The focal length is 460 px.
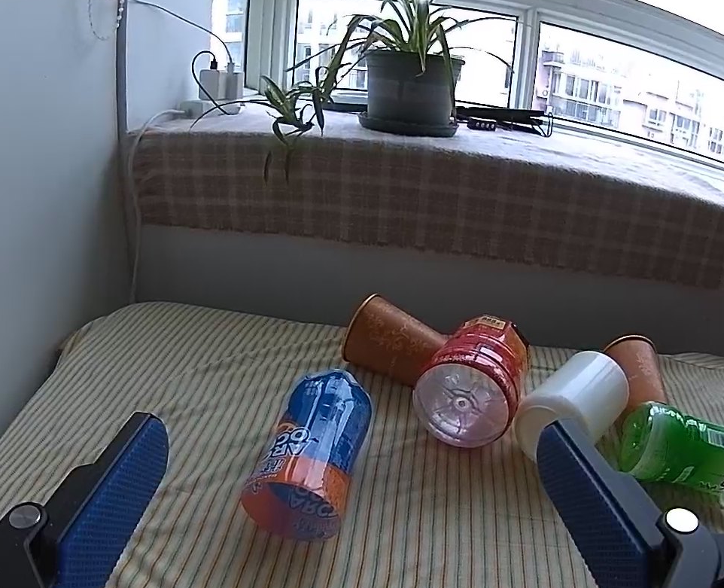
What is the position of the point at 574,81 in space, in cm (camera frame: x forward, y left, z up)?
(114.3, -62.1, 61.3)

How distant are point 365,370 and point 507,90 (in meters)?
1.06

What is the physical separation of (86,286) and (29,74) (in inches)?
10.97

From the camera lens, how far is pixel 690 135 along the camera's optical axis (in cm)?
115.2

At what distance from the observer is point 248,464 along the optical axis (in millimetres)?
327

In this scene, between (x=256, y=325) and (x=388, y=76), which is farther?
(x=388, y=76)

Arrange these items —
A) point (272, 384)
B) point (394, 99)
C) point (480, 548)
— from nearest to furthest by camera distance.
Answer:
point (480, 548), point (272, 384), point (394, 99)

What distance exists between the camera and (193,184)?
56.5 cm

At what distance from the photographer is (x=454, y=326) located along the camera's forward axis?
2.028 ft

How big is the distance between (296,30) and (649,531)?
1.34 metres

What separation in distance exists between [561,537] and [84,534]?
1.048 feet

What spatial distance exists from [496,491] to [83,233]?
0.54m

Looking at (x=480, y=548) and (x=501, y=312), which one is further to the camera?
(x=501, y=312)

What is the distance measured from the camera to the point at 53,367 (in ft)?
1.51

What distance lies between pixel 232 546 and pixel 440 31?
0.62 metres

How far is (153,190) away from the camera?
22.55 inches

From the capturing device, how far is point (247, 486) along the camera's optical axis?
0.26 metres

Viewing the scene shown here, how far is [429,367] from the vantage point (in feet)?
1.14

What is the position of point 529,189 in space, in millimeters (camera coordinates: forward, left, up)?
(534, -206, 128)

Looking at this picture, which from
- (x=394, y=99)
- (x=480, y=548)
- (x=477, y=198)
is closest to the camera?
(x=480, y=548)

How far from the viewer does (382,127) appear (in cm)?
60.7

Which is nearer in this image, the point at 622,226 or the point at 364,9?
the point at 622,226

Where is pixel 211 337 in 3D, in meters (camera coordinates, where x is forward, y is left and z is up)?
(0.473, 0.160, -0.046)
